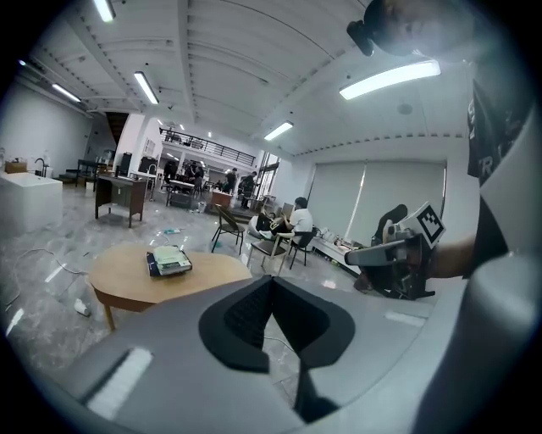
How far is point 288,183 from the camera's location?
5.071m

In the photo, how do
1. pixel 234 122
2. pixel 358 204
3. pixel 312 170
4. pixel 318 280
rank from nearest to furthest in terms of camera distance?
pixel 318 280 < pixel 358 204 < pixel 234 122 < pixel 312 170

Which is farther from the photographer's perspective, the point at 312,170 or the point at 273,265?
the point at 312,170

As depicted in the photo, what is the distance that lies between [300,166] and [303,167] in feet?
0.720

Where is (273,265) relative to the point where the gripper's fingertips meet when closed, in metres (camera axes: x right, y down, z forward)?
(0.037, 0.780, 1.887)

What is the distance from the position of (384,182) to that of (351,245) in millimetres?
1629

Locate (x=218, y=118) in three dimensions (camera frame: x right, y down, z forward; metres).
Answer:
(-1.565, -2.890, 3.152)

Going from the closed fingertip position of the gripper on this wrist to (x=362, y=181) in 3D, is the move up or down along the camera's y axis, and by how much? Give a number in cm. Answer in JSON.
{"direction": "up", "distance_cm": 85.7}

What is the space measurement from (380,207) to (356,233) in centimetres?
80.0

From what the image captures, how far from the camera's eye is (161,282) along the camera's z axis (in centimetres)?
50.6

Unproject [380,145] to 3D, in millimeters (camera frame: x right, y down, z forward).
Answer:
(2384, -1499, 2057)

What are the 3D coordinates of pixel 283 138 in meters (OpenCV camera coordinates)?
(0.411, -2.417, 3.713)

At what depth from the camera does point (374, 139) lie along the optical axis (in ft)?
6.965

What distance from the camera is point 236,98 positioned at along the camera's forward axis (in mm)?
2171

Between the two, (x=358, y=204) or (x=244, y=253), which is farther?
(x=358, y=204)

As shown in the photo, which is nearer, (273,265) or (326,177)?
(273,265)

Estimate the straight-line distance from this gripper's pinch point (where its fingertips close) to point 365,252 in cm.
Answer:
17.2

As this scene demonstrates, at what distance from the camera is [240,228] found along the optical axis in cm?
208.5

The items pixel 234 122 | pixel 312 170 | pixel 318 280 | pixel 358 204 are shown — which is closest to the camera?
pixel 318 280

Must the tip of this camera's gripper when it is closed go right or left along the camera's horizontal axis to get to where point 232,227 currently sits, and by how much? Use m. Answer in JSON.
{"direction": "left", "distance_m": 0.566}

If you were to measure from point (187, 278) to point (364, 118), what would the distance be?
3253 millimetres

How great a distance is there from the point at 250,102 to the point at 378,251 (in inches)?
131.34

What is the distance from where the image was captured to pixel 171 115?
2.745 m

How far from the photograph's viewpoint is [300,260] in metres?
2.490

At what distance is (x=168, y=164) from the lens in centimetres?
394.3

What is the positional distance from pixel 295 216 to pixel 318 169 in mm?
2764

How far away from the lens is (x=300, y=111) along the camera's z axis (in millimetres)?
2200
